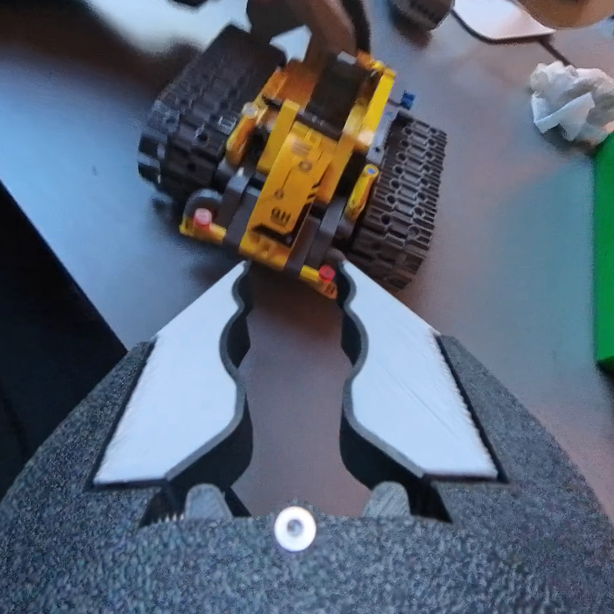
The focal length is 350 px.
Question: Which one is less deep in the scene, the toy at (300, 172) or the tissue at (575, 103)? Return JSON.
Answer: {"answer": "toy"}

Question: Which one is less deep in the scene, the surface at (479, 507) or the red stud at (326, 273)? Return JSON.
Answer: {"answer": "surface at (479, 507)"}

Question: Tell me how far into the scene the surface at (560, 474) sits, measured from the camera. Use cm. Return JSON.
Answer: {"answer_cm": 6.5}

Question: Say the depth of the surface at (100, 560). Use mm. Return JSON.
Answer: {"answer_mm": 48}

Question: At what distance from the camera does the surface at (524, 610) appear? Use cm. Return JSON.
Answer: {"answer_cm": 4.5}

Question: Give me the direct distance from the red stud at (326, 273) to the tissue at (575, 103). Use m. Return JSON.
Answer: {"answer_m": 0.336}

